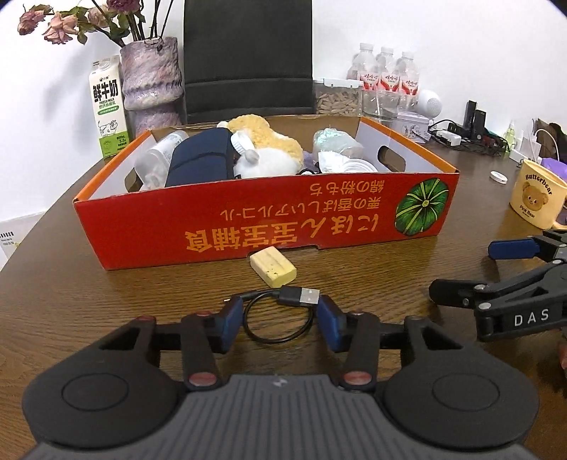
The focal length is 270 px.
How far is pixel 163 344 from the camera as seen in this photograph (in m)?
0.089

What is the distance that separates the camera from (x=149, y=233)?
180 millimetres

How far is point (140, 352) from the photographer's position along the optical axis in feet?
0.223

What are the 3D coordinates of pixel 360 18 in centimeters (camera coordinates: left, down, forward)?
(-19.3, -53.6, 46.2)

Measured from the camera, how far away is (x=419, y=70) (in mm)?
550

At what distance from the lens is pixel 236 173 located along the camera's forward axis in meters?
0.236

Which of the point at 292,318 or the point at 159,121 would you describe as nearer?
the point at 292,318

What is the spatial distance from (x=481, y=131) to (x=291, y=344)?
87.5 cm

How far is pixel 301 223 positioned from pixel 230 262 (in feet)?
0.211

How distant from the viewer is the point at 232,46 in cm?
40.3

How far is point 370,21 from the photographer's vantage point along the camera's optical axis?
46.5 centimetres

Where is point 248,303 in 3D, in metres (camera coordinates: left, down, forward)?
(0.022, 0.045, 0.173)

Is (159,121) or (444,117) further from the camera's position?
(444,117)

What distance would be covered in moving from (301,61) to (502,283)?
0.495m

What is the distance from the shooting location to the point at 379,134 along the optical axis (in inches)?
12.91

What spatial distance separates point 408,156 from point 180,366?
0.976 ft

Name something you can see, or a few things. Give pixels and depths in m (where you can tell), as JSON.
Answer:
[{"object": "vase", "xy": [152, 83], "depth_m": 0.403}, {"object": "coiled black USB cable", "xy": [280, 311]}, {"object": "red cardboard box", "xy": [248, 226], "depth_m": 0.192}, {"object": "black bag", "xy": [248, 57], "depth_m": 0.420}, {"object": "milk carton", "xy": [108, 108], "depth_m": 0.432}, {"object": "yellow eraser-like block", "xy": [273, 271], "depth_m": 0.184}]
